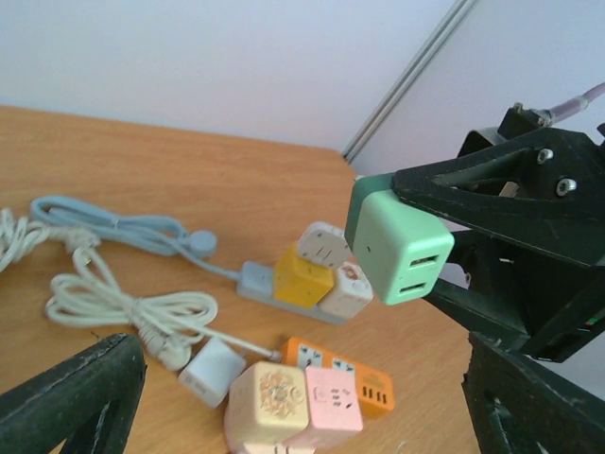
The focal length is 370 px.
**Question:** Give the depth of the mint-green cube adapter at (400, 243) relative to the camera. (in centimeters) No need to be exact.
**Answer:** 14 centimeters

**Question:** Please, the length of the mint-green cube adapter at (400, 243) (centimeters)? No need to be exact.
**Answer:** 6 centimeters

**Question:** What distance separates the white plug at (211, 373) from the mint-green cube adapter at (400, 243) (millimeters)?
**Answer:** 307 millimeters

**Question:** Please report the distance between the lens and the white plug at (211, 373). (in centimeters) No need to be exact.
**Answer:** 38 centimeters

